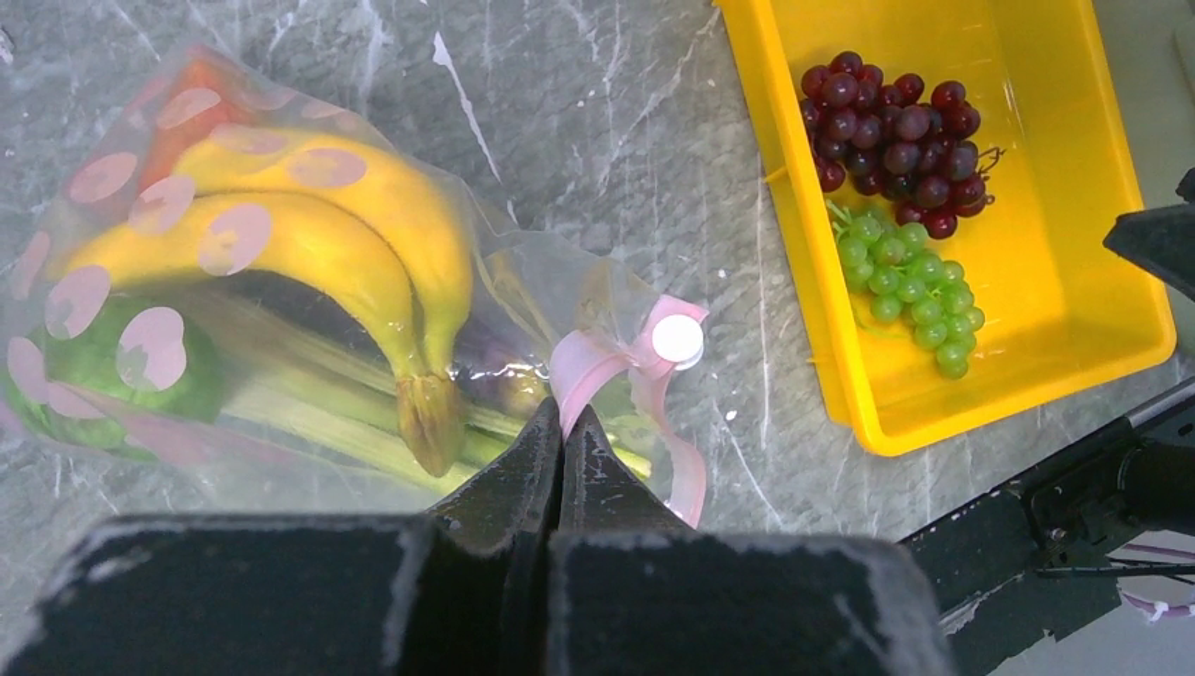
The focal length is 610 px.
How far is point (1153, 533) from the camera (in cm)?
46.1
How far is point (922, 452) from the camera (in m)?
0.44
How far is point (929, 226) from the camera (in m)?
0.41
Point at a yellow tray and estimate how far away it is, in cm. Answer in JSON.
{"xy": [1081, 324], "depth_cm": 45.2}
